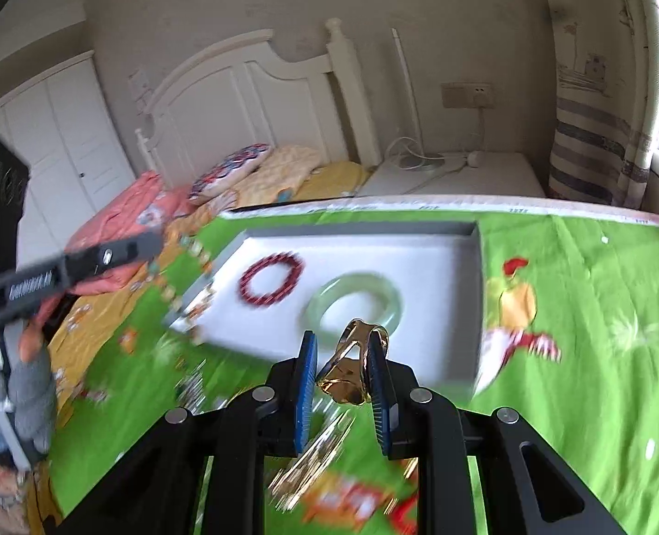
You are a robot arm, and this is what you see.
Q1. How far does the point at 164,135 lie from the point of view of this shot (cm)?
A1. 136.8 cm

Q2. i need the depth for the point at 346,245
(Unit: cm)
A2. 31.5 cm

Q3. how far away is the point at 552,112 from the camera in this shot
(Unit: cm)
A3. 60.8 cm

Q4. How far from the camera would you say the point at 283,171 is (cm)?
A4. 95.1 cm

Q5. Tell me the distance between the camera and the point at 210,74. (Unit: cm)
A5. 99.0 cm

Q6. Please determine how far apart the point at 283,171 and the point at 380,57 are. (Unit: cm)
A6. 53.8 cm

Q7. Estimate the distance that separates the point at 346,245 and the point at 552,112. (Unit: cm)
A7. 90.2 cm

